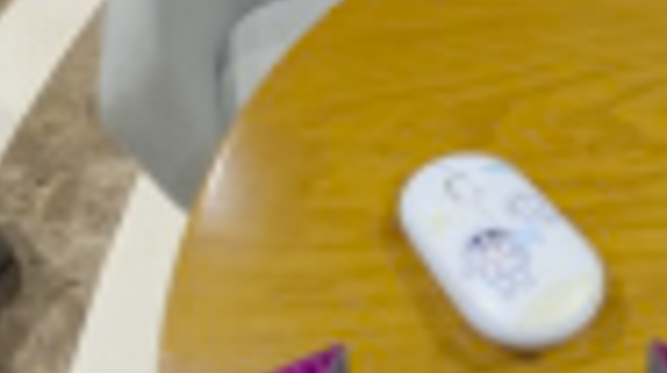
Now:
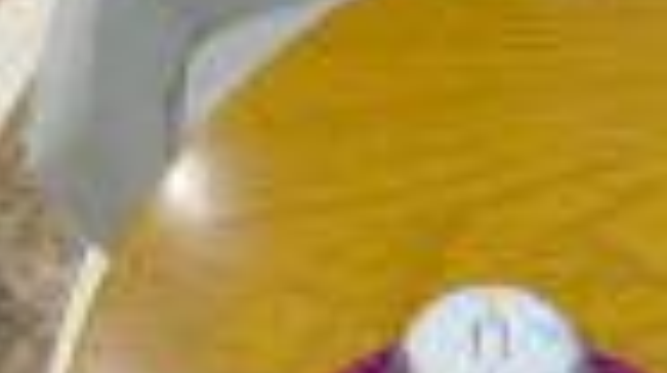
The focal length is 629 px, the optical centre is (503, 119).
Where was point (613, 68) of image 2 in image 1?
[619, 6]
